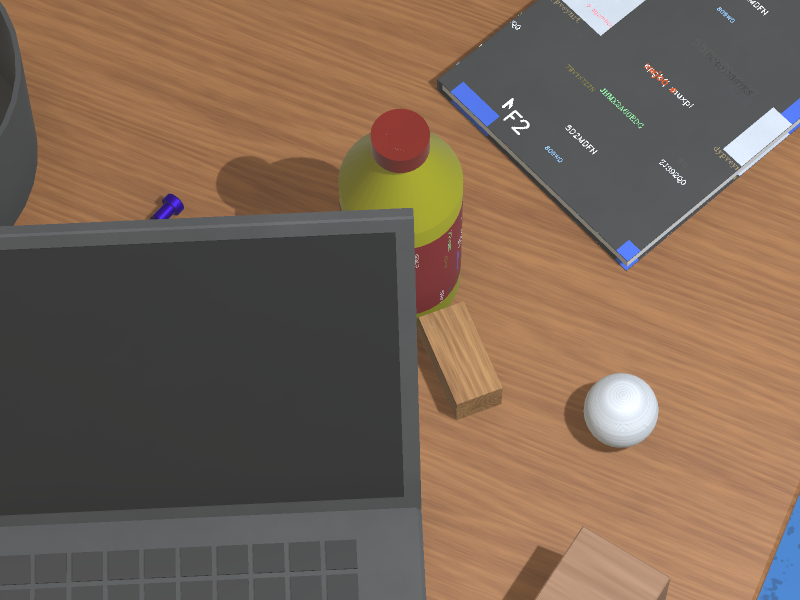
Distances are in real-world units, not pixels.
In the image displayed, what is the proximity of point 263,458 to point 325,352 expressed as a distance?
0.082 meters

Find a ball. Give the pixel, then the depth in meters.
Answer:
[621, 410], 1.502 meters

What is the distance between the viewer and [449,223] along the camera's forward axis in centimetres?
148.0

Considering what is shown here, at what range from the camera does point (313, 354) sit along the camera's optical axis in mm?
1427

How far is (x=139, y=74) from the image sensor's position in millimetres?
1636

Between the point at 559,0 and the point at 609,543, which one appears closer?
the point at 609,543

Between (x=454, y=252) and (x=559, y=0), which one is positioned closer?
(x=454, y=252)

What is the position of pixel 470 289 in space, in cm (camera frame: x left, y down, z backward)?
(-3.9, -0.6, -157.6)

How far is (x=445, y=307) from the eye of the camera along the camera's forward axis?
61.72 inches

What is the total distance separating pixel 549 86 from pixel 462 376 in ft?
0.627

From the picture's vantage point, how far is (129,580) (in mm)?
1490

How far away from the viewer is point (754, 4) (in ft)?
5.378

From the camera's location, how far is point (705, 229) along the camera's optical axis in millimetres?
1591

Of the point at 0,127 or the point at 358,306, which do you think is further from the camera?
the point at 0,127

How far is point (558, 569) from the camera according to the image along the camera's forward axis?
57.05 inches

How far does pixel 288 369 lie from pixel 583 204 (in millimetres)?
235

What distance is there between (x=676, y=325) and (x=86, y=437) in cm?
33.4

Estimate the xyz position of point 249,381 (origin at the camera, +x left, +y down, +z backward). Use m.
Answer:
(0.076, 0.041, -1.438)
